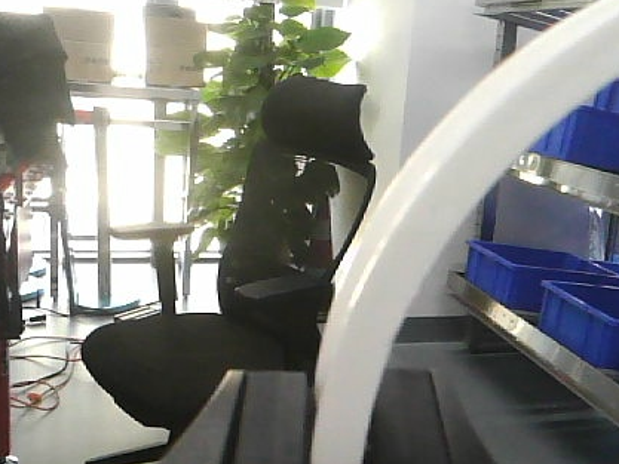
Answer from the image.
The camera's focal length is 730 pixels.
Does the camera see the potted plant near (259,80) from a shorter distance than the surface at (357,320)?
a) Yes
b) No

b)

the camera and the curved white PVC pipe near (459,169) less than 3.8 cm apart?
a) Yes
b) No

b)

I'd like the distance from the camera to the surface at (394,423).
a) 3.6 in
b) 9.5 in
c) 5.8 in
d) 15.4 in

a)

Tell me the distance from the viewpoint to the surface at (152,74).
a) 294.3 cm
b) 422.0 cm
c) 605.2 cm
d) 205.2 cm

a)

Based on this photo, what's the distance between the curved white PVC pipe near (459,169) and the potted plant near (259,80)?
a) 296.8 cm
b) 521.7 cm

a)

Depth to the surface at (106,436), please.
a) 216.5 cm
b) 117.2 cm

a)

